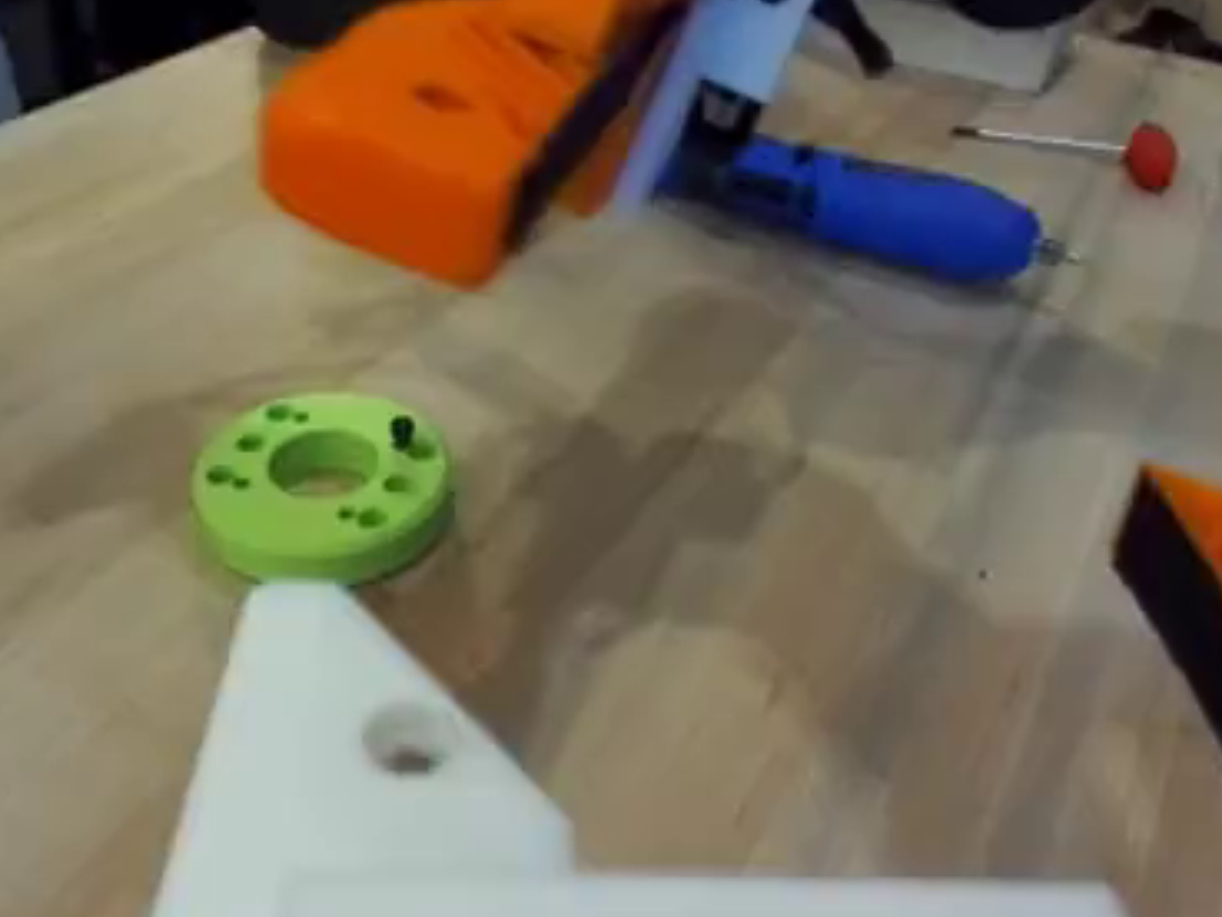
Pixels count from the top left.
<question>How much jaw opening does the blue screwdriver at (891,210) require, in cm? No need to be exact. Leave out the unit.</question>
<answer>5</answer>
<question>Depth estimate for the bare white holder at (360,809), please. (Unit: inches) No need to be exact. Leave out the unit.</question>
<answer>5</answer>
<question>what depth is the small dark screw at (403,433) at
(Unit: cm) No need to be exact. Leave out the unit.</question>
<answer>42</answer>
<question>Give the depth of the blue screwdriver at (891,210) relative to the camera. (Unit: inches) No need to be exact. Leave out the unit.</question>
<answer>22</answer>
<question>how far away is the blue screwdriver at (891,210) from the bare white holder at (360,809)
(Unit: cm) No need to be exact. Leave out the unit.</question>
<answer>50</answer>
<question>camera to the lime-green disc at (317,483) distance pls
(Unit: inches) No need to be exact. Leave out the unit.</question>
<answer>17</answer>
